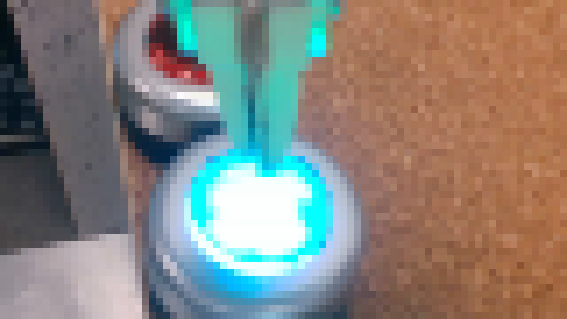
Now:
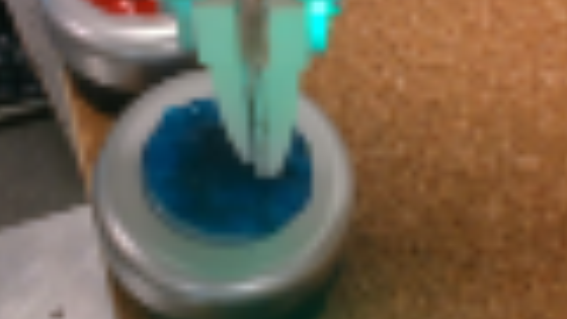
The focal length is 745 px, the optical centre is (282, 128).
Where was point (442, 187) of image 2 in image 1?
[436, 253]
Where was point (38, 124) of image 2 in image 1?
[32, 153]
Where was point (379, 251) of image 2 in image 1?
[378, 303]
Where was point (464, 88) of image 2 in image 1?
[460, 170]
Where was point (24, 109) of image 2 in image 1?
[19, 139]
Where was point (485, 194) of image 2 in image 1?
[472, 263]
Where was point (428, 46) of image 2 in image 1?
[433, 130]
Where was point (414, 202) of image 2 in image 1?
[411, 263]
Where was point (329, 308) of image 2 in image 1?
out of view
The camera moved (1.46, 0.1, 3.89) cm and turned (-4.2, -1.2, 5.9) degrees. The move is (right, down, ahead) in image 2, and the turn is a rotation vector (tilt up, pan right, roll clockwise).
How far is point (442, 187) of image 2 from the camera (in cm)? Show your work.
Same point in image 1: (436, 253)
Lens distortion: small
Without the rotation = (436, 253) rotated by (4.2, 1.2, -5.9) degrees = (460, 181)
Parallax in x = 460 - 442 = 18 px
Pixels from centre = 460 - 282 = 178 px
Depth = (focal length · move right - pixels from centre · move ahead) / parallax = (745 · 1.46 - 178 · 3.89) / 18 = (1087.7 - 692.42) / 18 = 395.28 / 18 = 22.0 cm
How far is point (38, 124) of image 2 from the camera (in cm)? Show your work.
Same point in image 1: (32, 153)
Lens distortion: small
Without the rotation = (32, 153) rotated by (4.2, 1.2, -5.9) degrees = (51, 123)
Parallax in x = 51 - 38 = 13 px
Pixels from centre = 51 - 282 = -231 px
Depth = (focal length · move right - pixels from centre · move ahead) / parallax = (745 · 1.46 - (-231) · 3.89) / 13 = (1087.7 - (-898.59)) / 13 = 1986.29 / 13 = 152.8 cm
